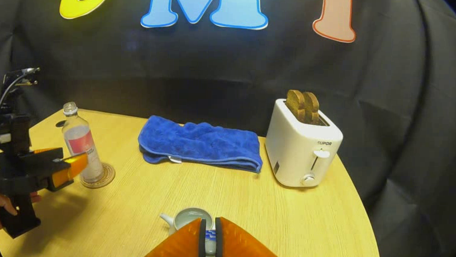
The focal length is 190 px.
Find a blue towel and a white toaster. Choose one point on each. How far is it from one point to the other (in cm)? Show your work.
Blue towel: at (206, 143), depth ≈ 51.1 cm
White toaster: at (302, 143), depth ≈ 35.0 cm
Difference in the image plane ≈ 19.2 cm
Depth difference = 51.1 − 35.0 = 16.1 cm
Distance = √(difference in the image plane² + depth difference²) = √(19.2² + 16.1²) = 25.1 cm
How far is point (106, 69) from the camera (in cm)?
56.8
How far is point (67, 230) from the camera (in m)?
0.25
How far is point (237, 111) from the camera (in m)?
0.59
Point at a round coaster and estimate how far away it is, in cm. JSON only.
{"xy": [109, 172], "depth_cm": 41.9}
